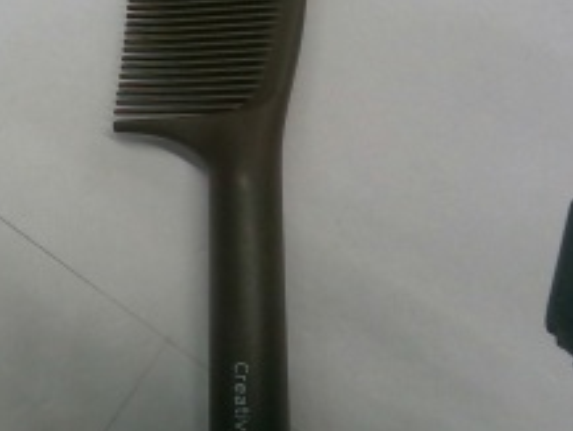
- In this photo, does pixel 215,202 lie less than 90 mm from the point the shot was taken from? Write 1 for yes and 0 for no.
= 0
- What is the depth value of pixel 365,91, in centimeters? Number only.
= 16.4
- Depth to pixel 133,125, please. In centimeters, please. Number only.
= 15.4
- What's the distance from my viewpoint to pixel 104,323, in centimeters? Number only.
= 14.8
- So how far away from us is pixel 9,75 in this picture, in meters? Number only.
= 0.155
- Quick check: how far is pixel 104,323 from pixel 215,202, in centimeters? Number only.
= 4.4
